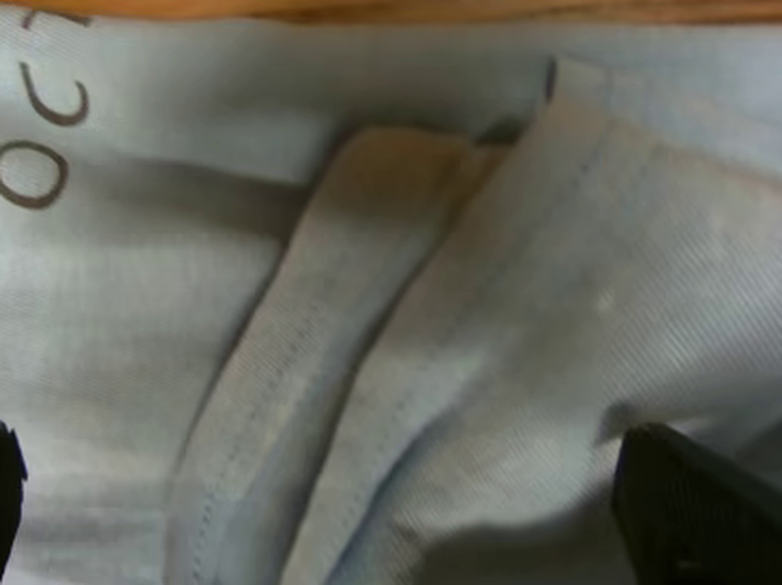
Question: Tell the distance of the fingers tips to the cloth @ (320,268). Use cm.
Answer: Around 4.1 cm to the cloth @ (320,268).

